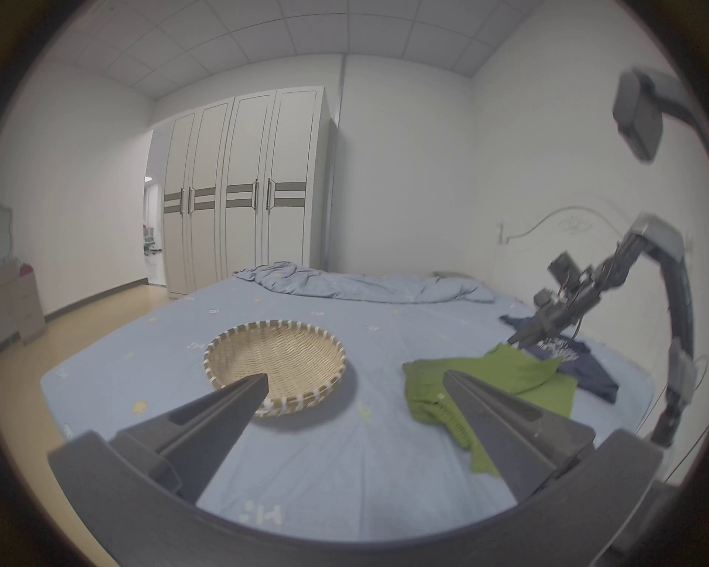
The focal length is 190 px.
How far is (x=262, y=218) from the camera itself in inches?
52.70

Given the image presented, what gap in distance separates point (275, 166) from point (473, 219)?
6.320 ft

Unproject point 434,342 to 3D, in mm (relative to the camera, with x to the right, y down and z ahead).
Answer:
(258, 191, 578)

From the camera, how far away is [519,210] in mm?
1092

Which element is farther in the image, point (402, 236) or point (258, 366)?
point (402, 236)

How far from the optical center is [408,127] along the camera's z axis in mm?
1575

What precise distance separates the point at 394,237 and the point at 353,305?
49.30 inches

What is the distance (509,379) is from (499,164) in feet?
5.942

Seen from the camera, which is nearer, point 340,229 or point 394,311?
point 394,311

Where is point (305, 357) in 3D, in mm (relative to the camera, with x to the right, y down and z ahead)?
(-122, 182, 444)

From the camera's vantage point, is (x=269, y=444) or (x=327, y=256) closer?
(x=269, y=444)

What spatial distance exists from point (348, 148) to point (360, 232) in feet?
2.834

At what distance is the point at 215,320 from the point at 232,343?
0.892 feet

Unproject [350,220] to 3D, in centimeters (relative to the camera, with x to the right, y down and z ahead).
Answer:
(-4.4, -61.8, 184.0)

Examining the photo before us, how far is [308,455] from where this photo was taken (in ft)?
0.719

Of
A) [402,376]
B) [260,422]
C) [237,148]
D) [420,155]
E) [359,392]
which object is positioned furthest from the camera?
[420,155]

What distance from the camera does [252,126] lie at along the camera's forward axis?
1.132 m

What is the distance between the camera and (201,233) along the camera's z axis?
1.349 meters

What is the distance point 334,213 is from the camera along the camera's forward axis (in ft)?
5.972

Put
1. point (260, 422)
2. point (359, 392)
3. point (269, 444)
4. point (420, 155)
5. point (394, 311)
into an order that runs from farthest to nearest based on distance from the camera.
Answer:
point (420, 155)
point (394, 311)
point (359, 392)
point (260, 422)
point (269, 444)

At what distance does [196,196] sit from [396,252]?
1.946 metres

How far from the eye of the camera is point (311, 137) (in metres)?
1.184

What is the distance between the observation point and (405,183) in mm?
1743
